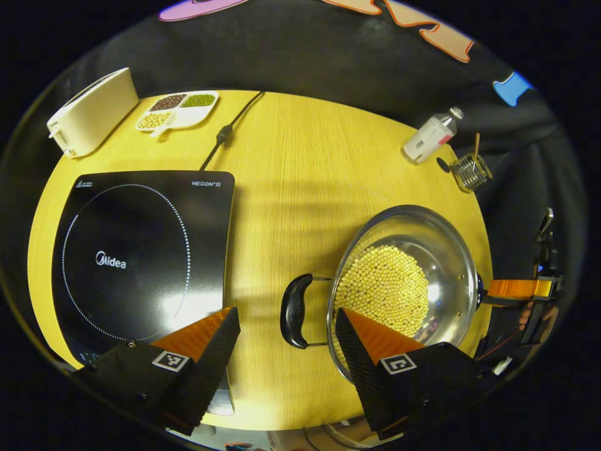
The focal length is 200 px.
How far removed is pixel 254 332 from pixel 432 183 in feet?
1.59

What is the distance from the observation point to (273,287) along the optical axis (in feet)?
0.77

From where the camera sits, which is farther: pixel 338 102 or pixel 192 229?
pixel 338 102

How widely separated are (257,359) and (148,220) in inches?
8.96

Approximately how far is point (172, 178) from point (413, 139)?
425mm

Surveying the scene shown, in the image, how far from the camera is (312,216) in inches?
11.06

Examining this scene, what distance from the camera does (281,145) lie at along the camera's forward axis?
0.32m

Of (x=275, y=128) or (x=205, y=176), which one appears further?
(x=275, y=128)

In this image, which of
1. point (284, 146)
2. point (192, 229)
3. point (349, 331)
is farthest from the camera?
point (284, 146)

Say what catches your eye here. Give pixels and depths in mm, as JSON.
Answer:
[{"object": "table", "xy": [289, 187], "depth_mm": 289}, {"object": "induction cooktop", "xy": [138, 250], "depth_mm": 150}, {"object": "pot", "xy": [407, 281], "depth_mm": 274}]

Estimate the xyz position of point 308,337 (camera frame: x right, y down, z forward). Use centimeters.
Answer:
(1.3, 16.4, 22.1)

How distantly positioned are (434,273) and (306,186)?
271mm

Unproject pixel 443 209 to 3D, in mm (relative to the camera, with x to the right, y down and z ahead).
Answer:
(319, -42, 361)

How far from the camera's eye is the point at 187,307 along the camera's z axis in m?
0.15

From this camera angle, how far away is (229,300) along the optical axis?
21.5 centimetres

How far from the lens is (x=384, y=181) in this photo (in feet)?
1.12

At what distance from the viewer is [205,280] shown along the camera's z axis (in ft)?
0.54

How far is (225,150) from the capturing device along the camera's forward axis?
0.29m
